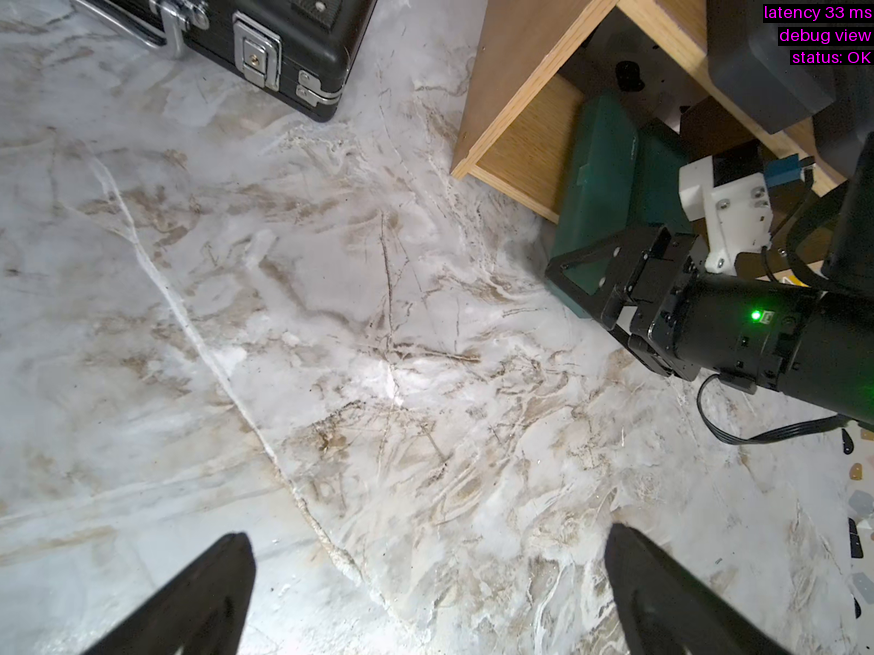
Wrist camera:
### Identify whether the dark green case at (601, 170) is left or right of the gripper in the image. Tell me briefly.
Easy: right.

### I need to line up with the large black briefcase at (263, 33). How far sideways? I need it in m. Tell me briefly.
Just about 0.099 metres left.

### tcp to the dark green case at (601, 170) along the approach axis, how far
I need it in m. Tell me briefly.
0.300 metres more.

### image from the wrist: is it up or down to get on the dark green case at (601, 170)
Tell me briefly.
Up, in its own frame.

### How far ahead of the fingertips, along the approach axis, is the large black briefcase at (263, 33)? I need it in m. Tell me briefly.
Close to 0.212 metres.

